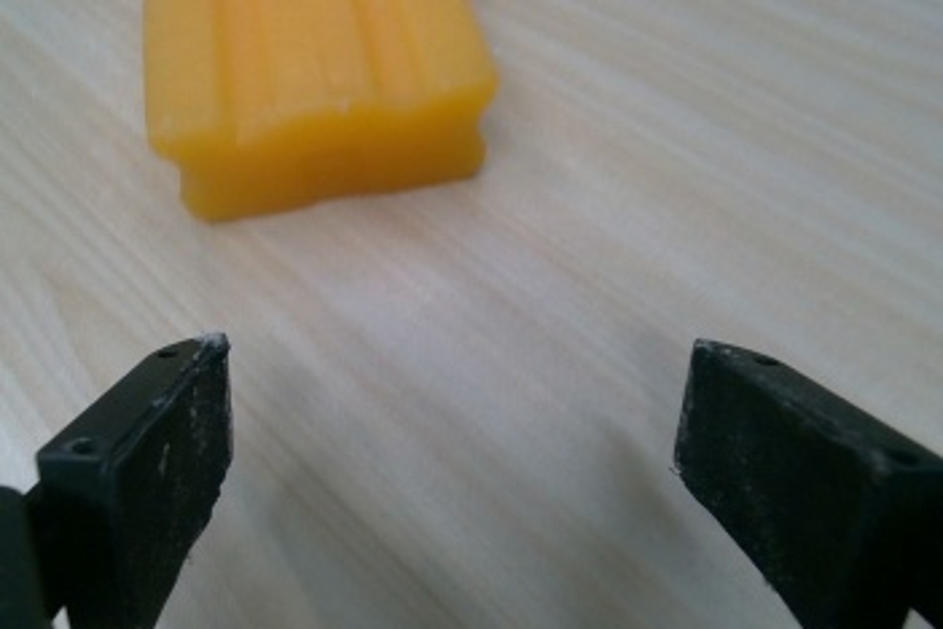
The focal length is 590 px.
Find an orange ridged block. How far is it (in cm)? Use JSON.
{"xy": [315, 98], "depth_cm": 12.1}
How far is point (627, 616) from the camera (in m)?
0.105
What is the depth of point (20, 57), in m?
0.167
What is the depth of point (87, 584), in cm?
6.4
